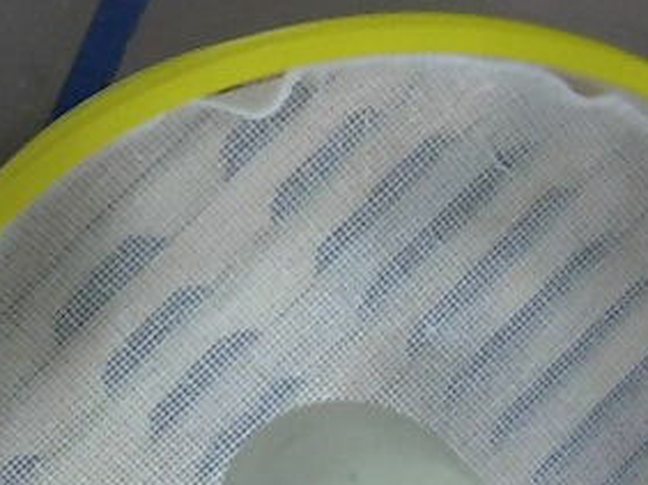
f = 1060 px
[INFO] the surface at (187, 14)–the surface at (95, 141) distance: 7.0 cm
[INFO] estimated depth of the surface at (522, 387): 24.1 cm
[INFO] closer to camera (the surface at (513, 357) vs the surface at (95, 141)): the surface at (95, 141)
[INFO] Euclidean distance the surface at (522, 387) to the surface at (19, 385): 11.0 cm
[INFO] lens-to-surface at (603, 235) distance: 23.8 cm
